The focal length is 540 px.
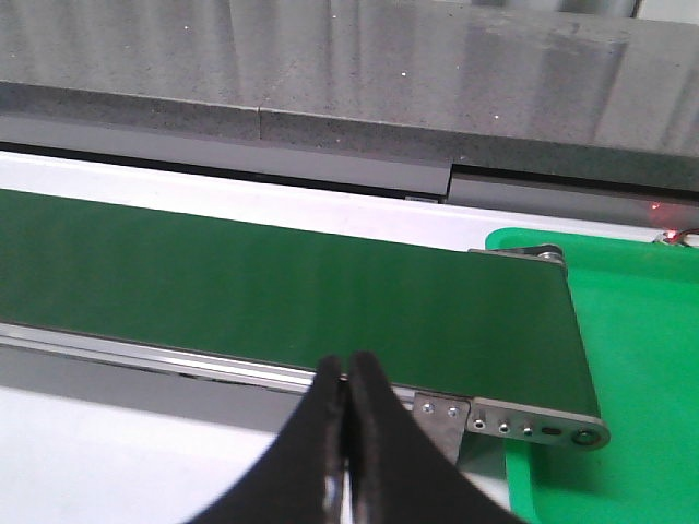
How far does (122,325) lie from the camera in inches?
14.27

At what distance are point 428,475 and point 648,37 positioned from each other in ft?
3.477

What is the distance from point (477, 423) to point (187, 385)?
218 mm

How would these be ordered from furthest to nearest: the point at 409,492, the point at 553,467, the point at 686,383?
the point at 686,383 → the point at 553,467 → the point at 409,492

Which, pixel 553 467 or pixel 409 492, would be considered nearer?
pixel 409 492

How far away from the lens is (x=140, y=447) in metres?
0.371

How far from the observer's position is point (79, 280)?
397 millimetres

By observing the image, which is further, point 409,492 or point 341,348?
point 341,348

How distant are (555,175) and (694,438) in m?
0.292

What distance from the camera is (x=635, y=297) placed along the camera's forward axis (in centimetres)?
50.9

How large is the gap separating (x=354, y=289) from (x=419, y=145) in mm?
248

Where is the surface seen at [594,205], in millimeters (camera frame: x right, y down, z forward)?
(279, -49, 608)

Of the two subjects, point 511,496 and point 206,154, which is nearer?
point 511,496

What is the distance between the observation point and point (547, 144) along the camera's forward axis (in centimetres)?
56.6

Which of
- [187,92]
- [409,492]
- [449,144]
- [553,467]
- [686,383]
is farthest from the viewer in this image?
[187,92]

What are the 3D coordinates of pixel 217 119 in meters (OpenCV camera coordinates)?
(-0.144, -0.146, 0.608)

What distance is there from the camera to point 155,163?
2.195ft

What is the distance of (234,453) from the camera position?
1.216 ft

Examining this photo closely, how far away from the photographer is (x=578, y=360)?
1.156ft

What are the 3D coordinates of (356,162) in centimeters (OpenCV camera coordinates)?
(1.2, -10.0, 61.7)

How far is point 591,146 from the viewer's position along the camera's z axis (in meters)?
0.560

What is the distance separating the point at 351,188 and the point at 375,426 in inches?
22.35

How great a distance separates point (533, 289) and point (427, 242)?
6.93 inches
